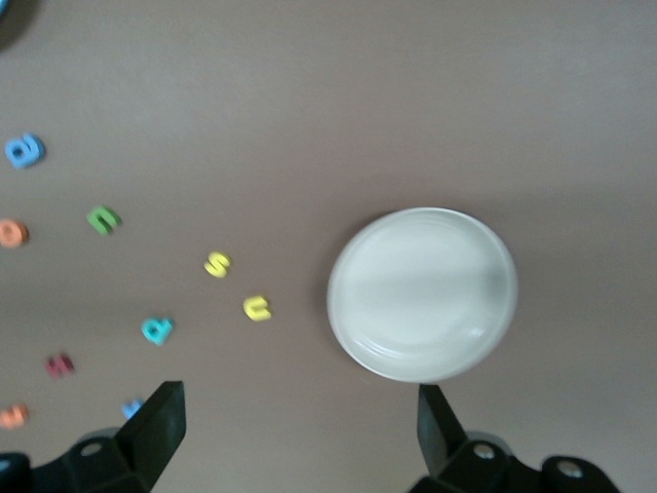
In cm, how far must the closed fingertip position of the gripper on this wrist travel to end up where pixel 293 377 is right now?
32.2

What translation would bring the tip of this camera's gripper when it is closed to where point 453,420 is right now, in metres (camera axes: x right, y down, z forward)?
(0.048, -0.007, -0.043)

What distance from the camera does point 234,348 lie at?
0.458 m

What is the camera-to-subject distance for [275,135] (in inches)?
15.51

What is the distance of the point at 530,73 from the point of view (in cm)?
38.2

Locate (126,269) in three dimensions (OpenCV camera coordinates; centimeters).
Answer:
(-22.2, 2.3, 42.9)

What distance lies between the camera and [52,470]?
103mm

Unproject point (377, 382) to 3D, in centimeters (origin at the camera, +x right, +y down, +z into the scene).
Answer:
(5.5, 16.0, 47.3)

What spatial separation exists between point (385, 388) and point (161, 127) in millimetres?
380

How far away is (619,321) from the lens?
0.456 m

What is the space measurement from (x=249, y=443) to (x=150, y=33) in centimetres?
46.7

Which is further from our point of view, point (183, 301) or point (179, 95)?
point (183, 301)

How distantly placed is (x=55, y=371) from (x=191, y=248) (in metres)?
0.222

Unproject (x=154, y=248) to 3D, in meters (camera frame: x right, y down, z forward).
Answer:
(-0.189, 0.000, 0.423)

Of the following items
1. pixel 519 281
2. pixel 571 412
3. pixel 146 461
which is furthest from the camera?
pixel 571 412

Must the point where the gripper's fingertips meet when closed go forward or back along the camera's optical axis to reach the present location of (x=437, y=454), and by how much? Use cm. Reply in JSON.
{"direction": "back", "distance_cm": 4.3}

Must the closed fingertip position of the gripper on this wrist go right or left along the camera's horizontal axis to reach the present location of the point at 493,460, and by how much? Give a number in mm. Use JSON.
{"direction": "right", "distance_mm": 52}

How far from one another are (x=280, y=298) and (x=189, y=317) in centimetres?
10.6

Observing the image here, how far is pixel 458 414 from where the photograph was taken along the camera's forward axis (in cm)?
48.7

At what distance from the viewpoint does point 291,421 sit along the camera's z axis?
19.16 inches

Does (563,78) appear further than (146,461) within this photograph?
Yes

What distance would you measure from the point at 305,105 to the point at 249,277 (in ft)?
0.621

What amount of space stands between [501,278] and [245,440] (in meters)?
0.361

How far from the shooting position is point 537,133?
398 millimetres

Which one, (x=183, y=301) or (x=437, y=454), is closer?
(x=437, y=454)

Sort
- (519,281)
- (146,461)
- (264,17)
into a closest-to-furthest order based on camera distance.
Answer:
(146,461)
(264,17)
(519,281)

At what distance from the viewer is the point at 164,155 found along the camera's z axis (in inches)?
15.64
